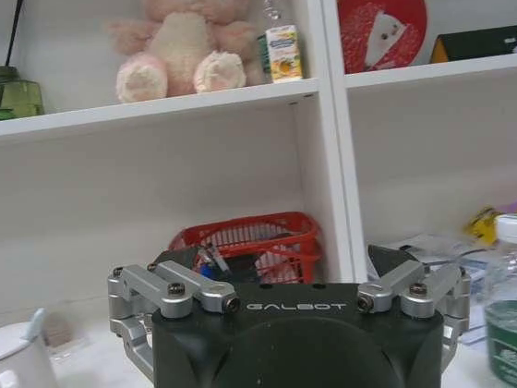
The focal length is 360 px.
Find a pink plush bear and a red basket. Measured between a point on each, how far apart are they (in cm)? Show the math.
Pink plush bear: pixel (193, 46), depth: about 57.0 cm
Red basket: pixel (283, 239), depth: about 55.9 cm
Offset in the image plane: about 33.5 cm
Depth offset = 57.0 - 55.9 = 1.1 cm
Straight-line distance = sqrt(offset in the image plane^2 + depth offset^2) = sqrt(33.5^2 + 1.1^2) = 33.5 cm
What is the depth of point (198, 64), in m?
0.563
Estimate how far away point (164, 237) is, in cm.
72.2
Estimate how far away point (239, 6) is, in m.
0.636
